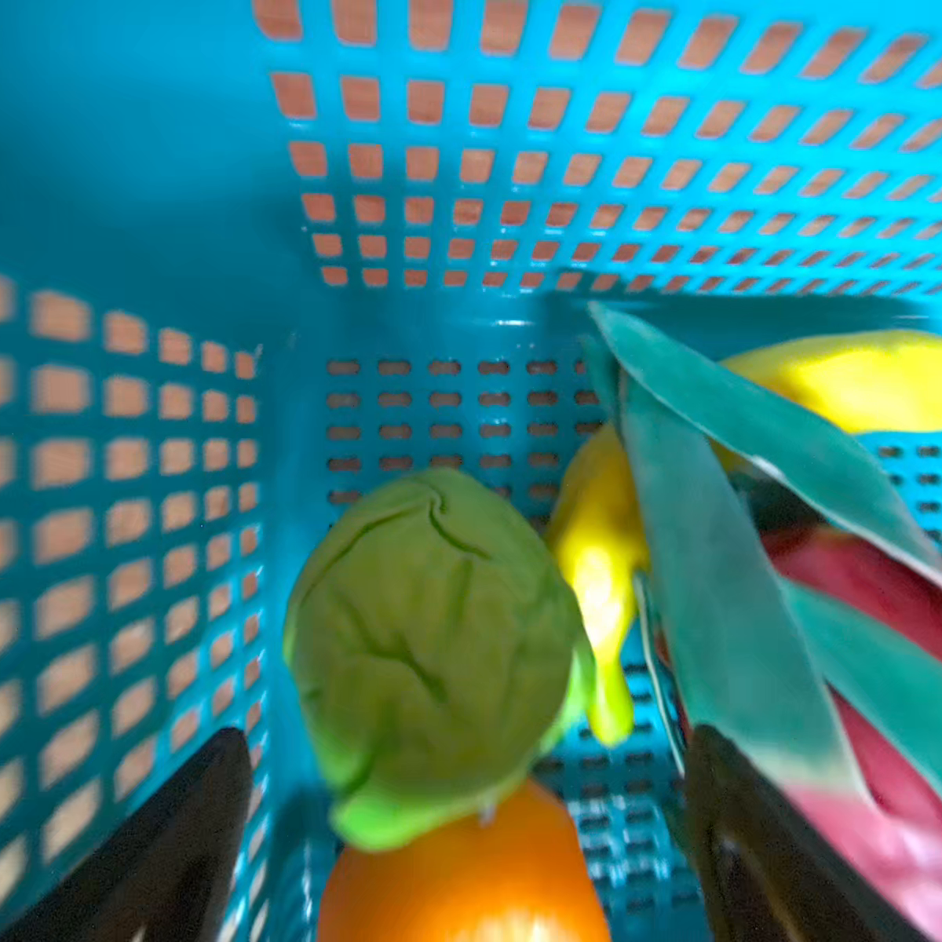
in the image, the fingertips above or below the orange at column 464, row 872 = Above
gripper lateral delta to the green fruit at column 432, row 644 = 0.5 cm left
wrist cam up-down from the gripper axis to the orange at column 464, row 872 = 4.0 cm down
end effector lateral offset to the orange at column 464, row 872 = 0.1 cm right
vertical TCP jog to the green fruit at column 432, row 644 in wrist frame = 1.1 cm up
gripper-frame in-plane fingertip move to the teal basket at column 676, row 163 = 4.4 cm right / 8.9 cm up
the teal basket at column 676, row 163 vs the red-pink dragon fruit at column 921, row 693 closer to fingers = The red-pink dragon fruit
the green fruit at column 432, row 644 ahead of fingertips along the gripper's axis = 1.5 cm
